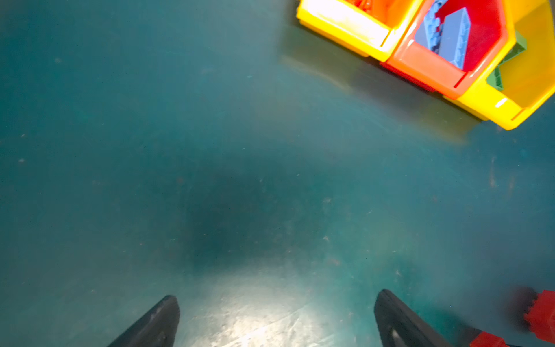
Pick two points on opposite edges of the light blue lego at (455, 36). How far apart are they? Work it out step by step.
Real span ≈ 3.3 cm
Endpoints: (441, 34), (467, 39)
Span in the image = √((467 - 441)² + (39 - 34)²) = 26 px
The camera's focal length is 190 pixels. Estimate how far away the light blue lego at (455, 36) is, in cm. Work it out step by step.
Depth = focal length · real span / span in the image = 190 · 3.3 / 26 = 24.1 cm
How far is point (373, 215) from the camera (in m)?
0.23
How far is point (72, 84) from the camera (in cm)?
15.9
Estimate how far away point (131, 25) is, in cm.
18.1
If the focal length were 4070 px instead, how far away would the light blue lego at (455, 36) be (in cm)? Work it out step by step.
Depth = focal length · real span / span in the image = 4070 · 3.3 / 26 = 516.6 cm
